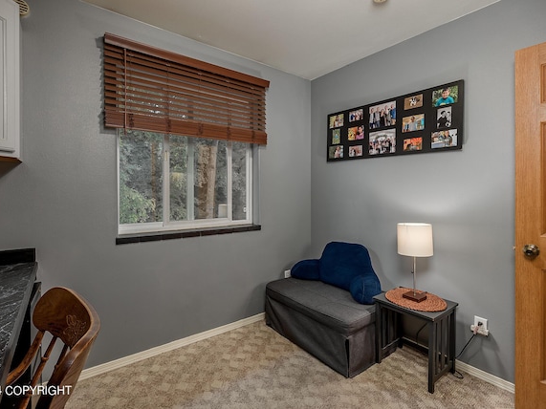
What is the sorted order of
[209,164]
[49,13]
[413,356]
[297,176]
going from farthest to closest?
[297,176]
[209,164]
[413,356]
[49,13]

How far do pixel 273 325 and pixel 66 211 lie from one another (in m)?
1.91

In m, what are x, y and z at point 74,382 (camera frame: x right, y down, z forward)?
(-0.49, 0.44, 0.70)

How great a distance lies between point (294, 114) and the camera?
3.11 metres

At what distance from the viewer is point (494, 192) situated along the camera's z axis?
6.27ft

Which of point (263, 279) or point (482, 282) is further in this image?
point (263, 279)

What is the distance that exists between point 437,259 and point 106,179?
2519 millimetres

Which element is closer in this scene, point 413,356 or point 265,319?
point 413,356

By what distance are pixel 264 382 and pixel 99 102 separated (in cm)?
223

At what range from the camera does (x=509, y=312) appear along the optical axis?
1.85m

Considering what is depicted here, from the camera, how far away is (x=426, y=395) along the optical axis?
5.91ft

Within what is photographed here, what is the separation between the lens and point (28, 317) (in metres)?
1.41

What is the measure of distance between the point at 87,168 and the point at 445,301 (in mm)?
2666

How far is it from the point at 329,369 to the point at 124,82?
2.54m

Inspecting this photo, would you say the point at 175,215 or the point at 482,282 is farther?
the point at 175,215

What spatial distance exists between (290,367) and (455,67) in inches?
98.1

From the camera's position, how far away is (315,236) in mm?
3255

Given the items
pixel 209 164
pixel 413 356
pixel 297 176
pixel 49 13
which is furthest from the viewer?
pixel 297 176

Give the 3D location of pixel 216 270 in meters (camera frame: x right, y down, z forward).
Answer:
(-0.51, 0.60, 2.58)

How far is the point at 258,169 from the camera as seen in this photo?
286 centimetres

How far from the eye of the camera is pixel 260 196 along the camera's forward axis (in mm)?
2867

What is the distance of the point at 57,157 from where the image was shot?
1871mm

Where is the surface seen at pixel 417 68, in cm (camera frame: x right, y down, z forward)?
(116, -109, 231)
